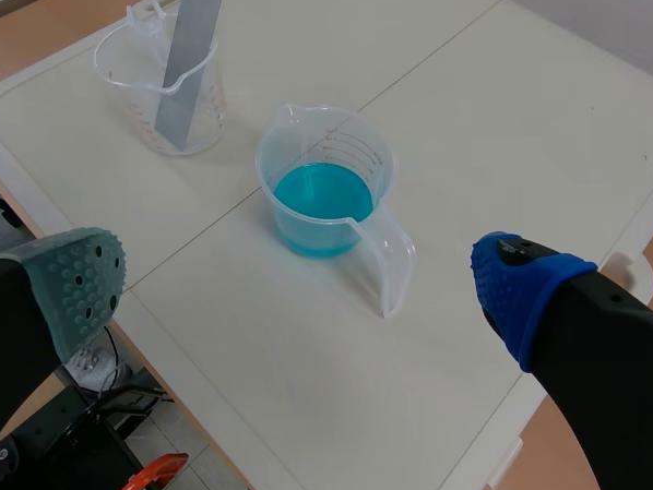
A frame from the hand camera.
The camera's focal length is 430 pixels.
Question: Say whether the spot at x=73, y=140 sits closer to the lens than the plate located at x=189, y=60 does. (Y/N)
Answer: N

Question: How far does the spot at x=222, y=169 lie from the point of view of this shot? In millimetres, please.
Answer: 385

Question: What's the 3D distance the spot at x=73, y=140 to the plate located at x=189, y=60? In millimetres, please.
Answer: 143

Question: Could you estimate how far the spot at x=325, y=150 is from the camera? In millimetres, please.
Answer: 329

